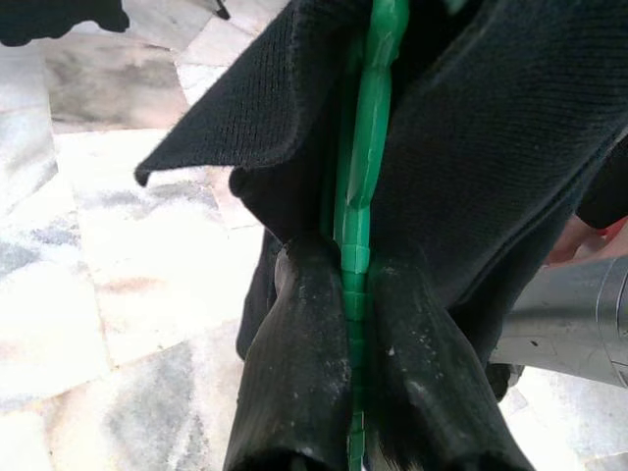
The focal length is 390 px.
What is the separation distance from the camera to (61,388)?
0.672 meters

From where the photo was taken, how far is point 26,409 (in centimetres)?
65.1

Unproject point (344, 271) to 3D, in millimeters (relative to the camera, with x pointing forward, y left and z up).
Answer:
(78, -5, -7)

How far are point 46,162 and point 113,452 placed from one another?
0.628 meters

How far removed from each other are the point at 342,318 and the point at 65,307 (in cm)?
83.3

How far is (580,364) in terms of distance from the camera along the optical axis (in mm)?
295

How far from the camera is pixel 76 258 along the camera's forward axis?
77.8 centimetres

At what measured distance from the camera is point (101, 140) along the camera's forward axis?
0.908 metres

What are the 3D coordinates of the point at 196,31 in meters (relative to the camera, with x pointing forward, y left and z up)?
(1.113, 0.346, 0.590)

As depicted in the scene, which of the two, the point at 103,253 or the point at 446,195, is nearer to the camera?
the point at 446,195

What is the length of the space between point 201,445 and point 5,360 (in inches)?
14.81

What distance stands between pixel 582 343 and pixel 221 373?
23.53 inches

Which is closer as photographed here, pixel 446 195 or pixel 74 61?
pixel 446 195

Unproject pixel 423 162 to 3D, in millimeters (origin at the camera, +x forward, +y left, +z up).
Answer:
(85, -23, 16)

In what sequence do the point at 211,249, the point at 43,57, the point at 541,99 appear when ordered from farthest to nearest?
the point at 43,57, the point at 211,249, the point at 541,99

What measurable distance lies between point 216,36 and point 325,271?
1.226 metres

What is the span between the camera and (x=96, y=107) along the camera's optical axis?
947 millimetres

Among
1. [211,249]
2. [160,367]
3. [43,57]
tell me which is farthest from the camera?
[43,57]

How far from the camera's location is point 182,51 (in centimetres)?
107.0

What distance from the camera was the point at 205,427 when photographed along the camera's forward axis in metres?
0.677

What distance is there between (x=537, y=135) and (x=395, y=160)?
0.027m

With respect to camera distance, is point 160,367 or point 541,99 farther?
point 160,367

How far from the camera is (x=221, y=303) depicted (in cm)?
78.3
